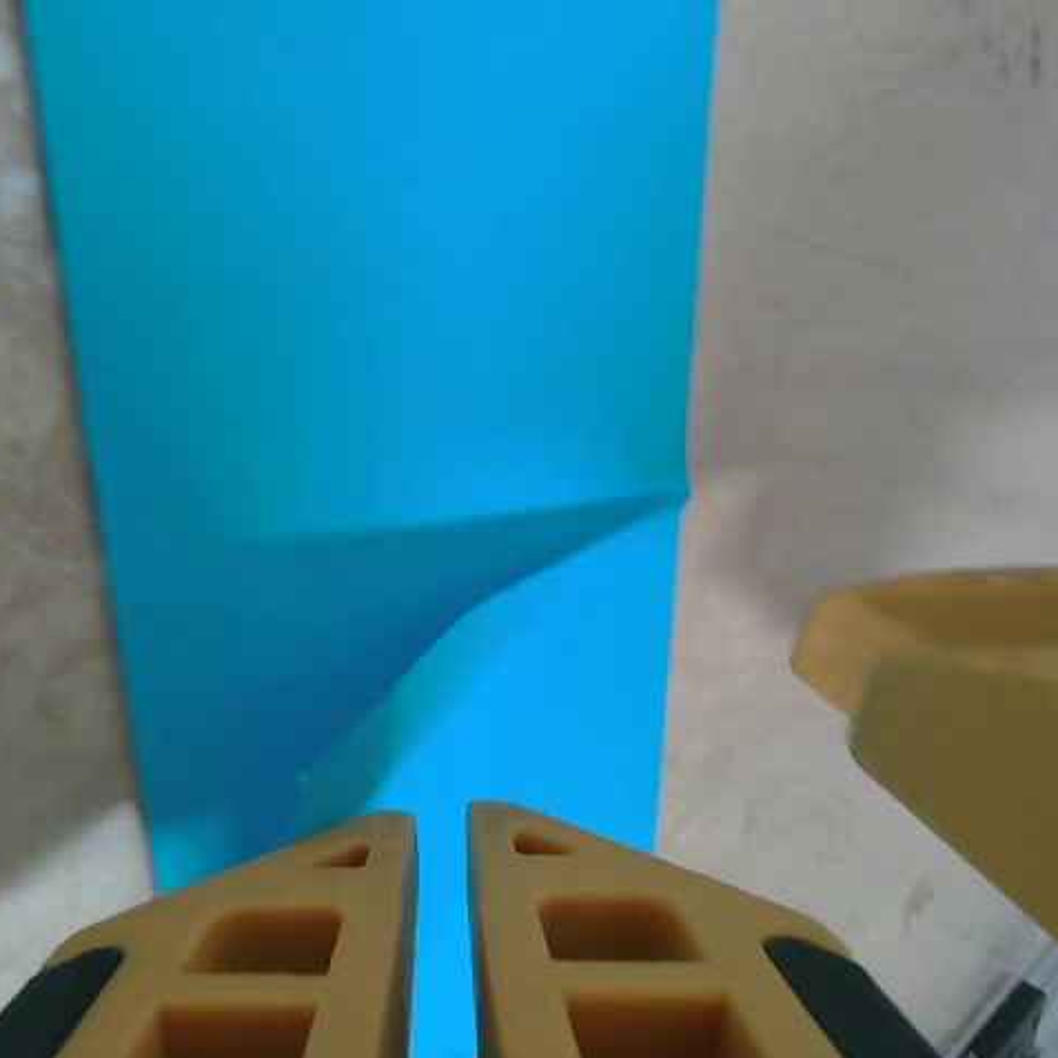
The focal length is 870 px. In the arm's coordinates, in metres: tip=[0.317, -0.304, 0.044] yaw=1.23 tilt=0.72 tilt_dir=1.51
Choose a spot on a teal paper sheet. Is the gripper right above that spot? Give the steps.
Teal paper sheet: at (380, 242)
Spot straight below the gripper: (309, 749)
Error right in the image ≈ 0.010 m
Error up in the image ≈ 0.063 m
Image right, in the arm's axes = (cos(yaw), sin(yaw)) = (cos(1.23), sin(1.23)) = (0.334, 0.942)
Image up, in the arm's axes = (-sin(yaw), cos(yaw)) = (-0.942, 0.334)
Move = error right * image right + error up * image up = 0.010 * (0.334, 0.942) + 0.063 * (-0.942, 0.334) = (-0.056, 0.030) m
Target = tip + move = (0.317, -0.304) + (-0.056, 0.030) = (0.261, -0.274) m
Distance to move = sqrt((-0.056)^2 + 0.030^2) = 0.064 m
Lined up (within 0.02 m)? 0.064 >= 0.02, so no
